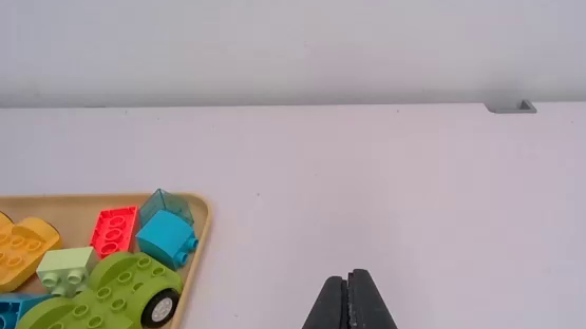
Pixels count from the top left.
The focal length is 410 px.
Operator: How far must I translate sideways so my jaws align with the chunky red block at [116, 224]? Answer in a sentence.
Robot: In the left-right direction, the chunky red block at [116, 224] is displaced from the claw by 19.3 cm left.
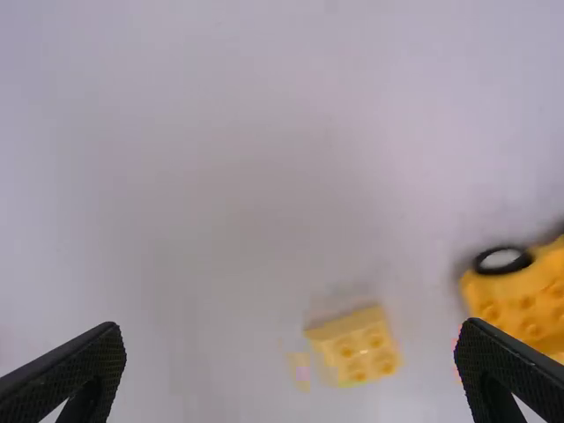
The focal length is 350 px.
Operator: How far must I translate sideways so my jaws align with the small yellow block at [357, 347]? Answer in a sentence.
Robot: In the left-right direction, the small yellow block at [357, 347] is displaced from the claw by 3.6 cm right.
